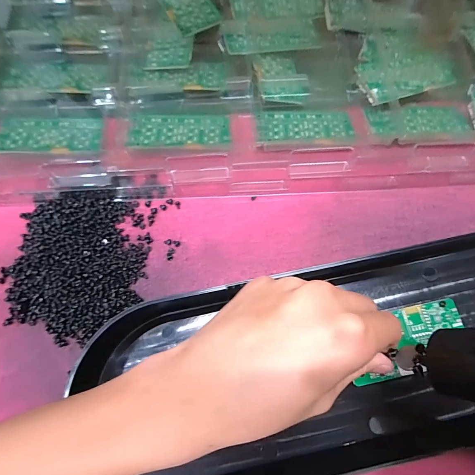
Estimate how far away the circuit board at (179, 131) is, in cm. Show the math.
Opposite edges: (128, 131), (230, 130)
Physical size ≈ 9.4 cm
Size in pixels = √((230 - 128)² + (131 - 130)²) = 102 px
Focal length ≈ 310 px
Depth = focal length · physical size / size in pixels = 310 · 9.4 / 102 = 28.6 cm
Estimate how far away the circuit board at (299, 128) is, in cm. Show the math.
Opposite edges: (256, 127), (352, 125)
Physical size ≈ 9.0 cm
Size in pixels = √((352 - 256)² + (127 - 125)²) = 96 px
Depth = focal length · physical size / size in pixels = 310 · 9.0 / 96 = 29.1 cm
